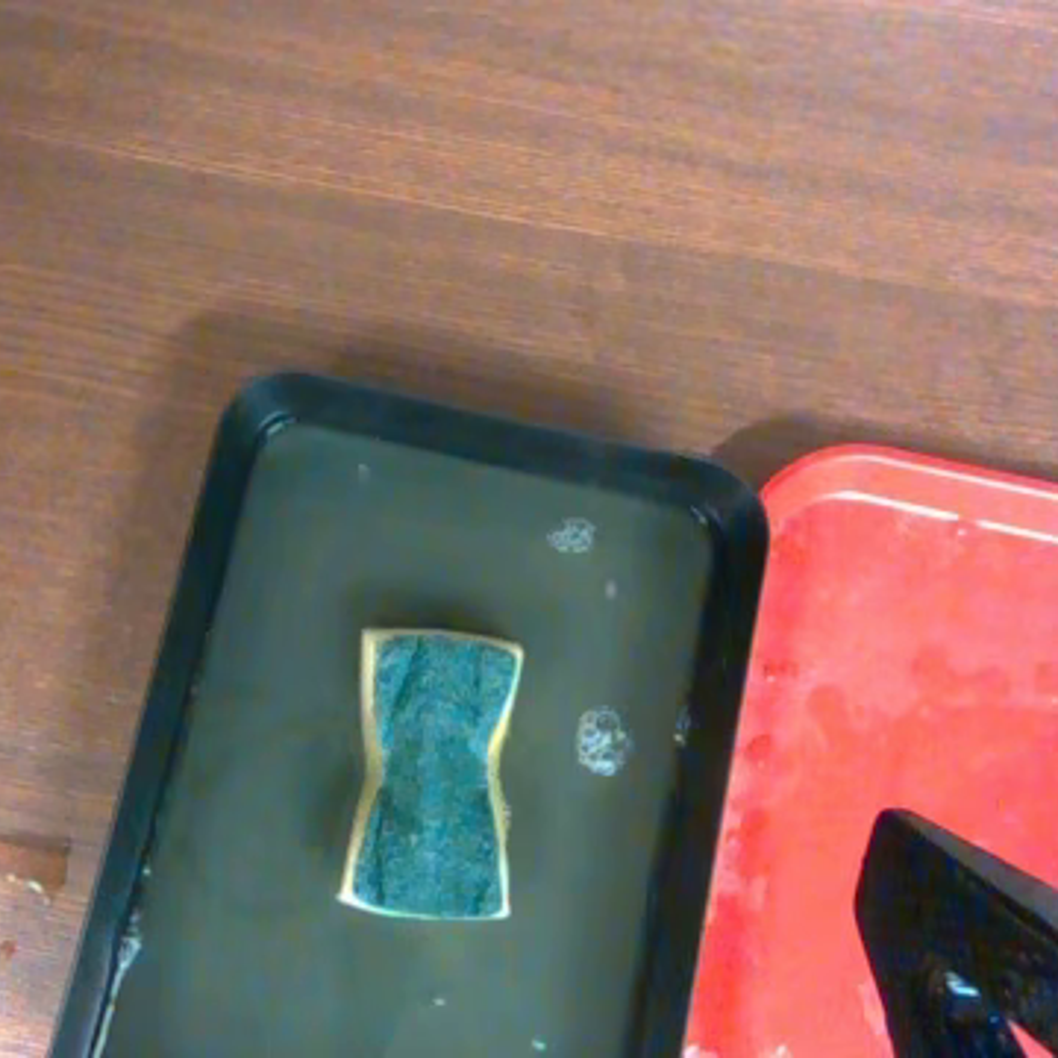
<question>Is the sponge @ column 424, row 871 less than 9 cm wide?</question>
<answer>yes</answer>
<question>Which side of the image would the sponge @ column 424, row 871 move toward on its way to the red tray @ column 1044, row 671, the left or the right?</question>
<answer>right</answer>
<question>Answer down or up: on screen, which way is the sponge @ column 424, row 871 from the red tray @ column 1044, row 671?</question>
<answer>down</answer>
